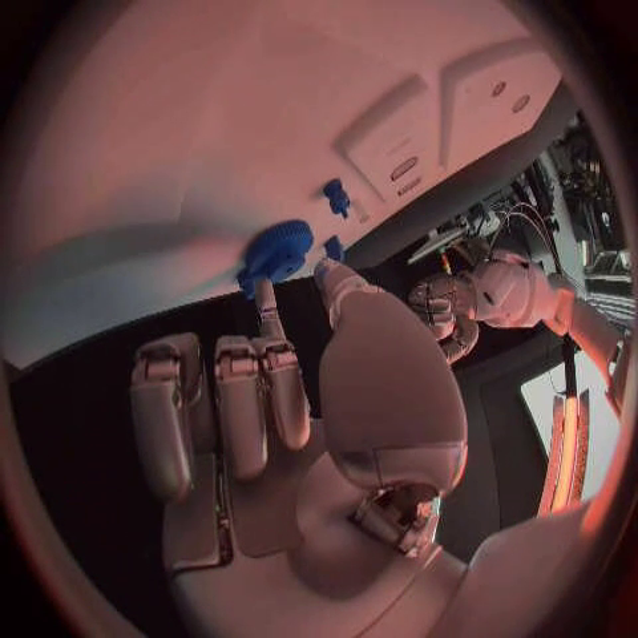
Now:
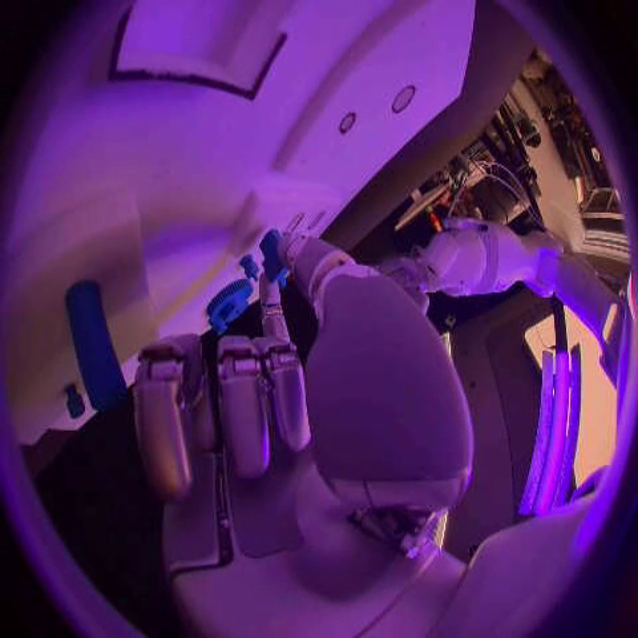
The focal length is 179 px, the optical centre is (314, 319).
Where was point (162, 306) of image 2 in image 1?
[210, 159]
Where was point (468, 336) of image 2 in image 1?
[463, 383]
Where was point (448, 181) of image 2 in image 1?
[465, 226]
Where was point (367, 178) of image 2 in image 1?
[449, 172]
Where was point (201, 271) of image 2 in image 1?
[295, 145]
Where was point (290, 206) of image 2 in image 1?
[417, 140]
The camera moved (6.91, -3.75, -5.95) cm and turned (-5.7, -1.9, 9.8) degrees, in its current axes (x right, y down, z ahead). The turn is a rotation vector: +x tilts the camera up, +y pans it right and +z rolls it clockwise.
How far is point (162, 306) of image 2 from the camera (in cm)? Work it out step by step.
Same point in image 1: (210, 159)
Lens distortion: too large to triangulate
Depth: about 10.6 cm
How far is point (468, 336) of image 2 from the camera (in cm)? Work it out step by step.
Same point in image 1: (463, 383)
Lens distortion: too large to triangulate
Depth: about 201.9 cm
